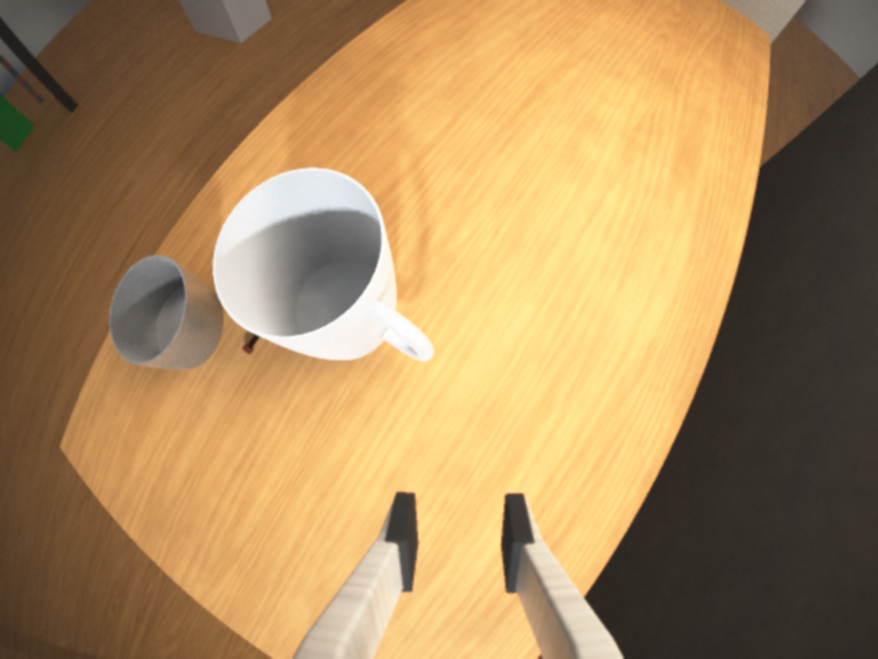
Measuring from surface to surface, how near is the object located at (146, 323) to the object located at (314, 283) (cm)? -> 6.5
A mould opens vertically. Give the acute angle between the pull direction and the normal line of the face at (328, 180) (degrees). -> 90
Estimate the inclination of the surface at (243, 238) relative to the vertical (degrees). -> 0
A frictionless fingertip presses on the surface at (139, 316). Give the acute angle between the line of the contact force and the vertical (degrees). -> 87
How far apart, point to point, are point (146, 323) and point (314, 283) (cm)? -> 17.6
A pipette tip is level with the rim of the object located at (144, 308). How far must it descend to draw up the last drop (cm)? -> 6.5
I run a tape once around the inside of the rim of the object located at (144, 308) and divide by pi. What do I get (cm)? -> 8.6
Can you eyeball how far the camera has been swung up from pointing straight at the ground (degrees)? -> 12
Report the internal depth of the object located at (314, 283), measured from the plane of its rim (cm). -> 12.7
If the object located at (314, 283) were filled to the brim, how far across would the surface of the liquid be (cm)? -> 9.7
